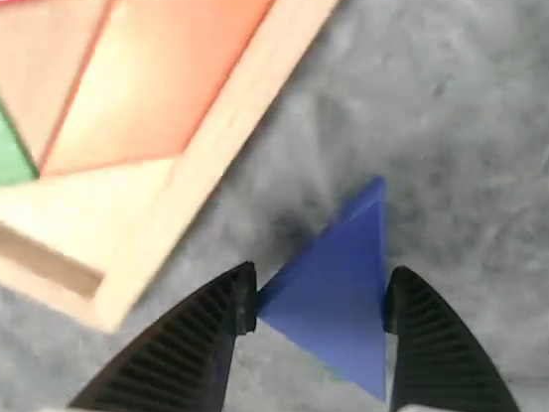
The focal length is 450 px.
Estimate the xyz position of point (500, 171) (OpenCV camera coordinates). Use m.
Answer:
(0.059, -0.009, 0.116)

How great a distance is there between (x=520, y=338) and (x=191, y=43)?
5.13 inches

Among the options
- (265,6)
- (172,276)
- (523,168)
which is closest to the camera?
(265,6)

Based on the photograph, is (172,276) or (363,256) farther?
(172,276)

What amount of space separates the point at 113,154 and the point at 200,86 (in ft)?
0.095

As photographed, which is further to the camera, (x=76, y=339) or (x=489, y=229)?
(x=76, y=339)

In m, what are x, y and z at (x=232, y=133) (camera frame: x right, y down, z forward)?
(-0.010, -0.017, 0.106)

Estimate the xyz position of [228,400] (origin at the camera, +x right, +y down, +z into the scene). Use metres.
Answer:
(-0.016, 0.070, 0.163)

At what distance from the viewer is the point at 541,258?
0.128 meters

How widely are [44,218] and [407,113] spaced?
0.337 ft

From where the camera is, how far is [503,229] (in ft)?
0.408

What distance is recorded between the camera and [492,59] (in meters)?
0.103

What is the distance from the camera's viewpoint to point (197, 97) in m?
0.103

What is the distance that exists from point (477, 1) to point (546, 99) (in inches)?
1.17

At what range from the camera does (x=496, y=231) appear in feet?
0.410

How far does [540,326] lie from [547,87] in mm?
75

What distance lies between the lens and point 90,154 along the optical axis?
0.113 m

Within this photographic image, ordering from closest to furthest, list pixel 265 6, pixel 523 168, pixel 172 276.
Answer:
pixel 265 6, pixel 523 168, pixel 172 276

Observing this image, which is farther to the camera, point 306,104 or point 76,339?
point 76,339

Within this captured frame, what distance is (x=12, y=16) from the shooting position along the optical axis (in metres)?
0.099

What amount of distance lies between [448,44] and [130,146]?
0.257 ft

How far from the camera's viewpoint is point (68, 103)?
10.8 centimetres

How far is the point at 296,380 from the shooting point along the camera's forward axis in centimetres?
15.6
